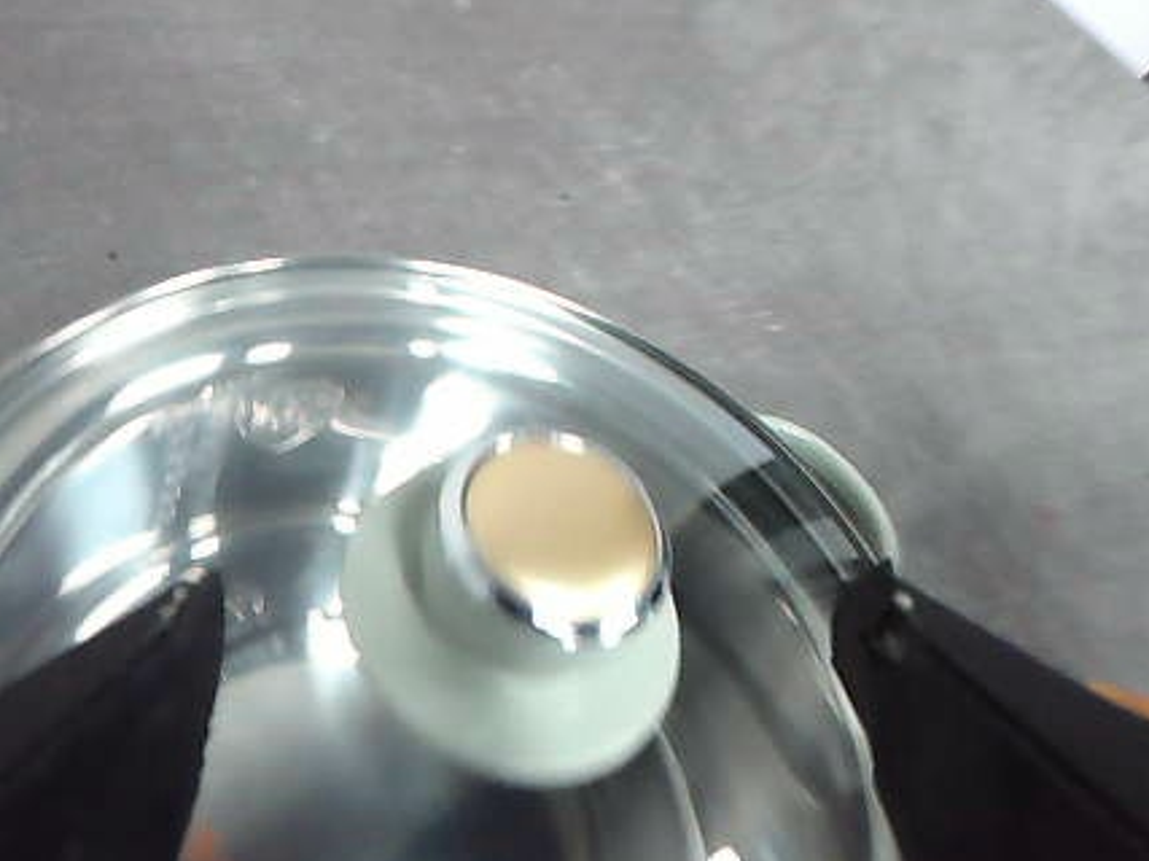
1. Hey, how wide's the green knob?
5.9 cm
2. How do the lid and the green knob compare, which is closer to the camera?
the green knob
